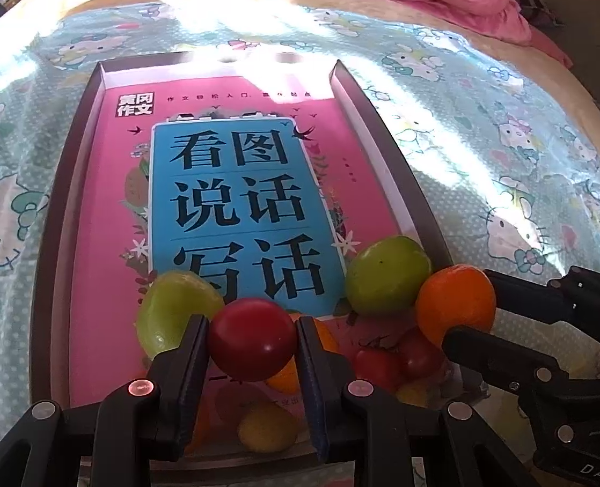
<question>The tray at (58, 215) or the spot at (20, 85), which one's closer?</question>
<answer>The tray at (58, 215).</answer>
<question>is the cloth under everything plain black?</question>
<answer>no, it's pale blue with cartoon cats</answer>
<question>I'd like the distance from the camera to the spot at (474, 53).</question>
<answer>489 millimetres.</answer>
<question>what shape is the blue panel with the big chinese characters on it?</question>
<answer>a rectangle</answer>
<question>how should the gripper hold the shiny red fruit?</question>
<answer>squeeze it gently from both sides so it doesn't get crushed or slip out.</answer>
